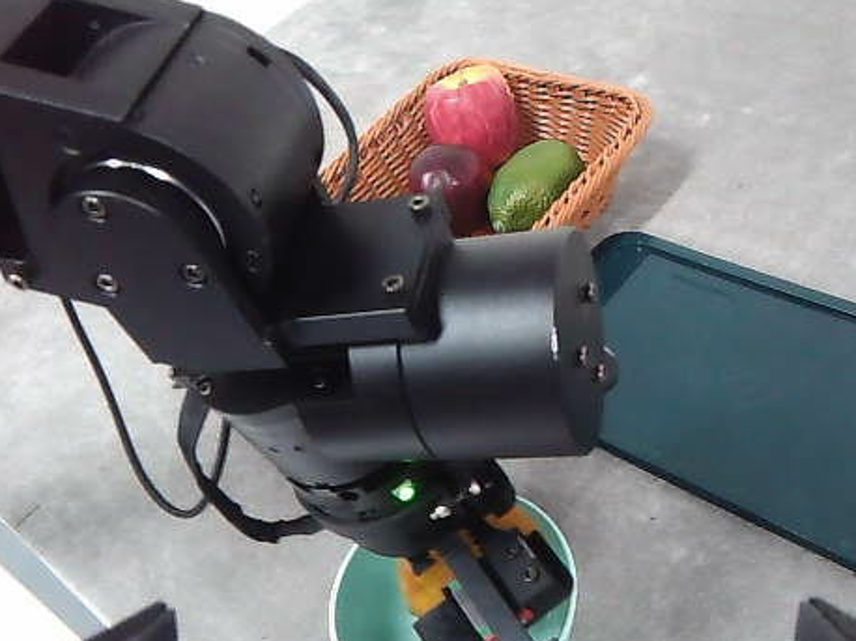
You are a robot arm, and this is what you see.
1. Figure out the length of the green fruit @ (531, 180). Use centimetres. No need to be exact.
7 centimetres
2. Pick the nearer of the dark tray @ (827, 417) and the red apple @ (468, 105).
The dark tray
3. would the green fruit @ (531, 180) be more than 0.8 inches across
Yes
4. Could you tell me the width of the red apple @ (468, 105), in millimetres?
67 millimetres
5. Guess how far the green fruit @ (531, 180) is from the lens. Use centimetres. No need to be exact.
56 centimetres
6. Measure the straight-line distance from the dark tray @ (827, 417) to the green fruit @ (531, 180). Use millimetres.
242 millimetres
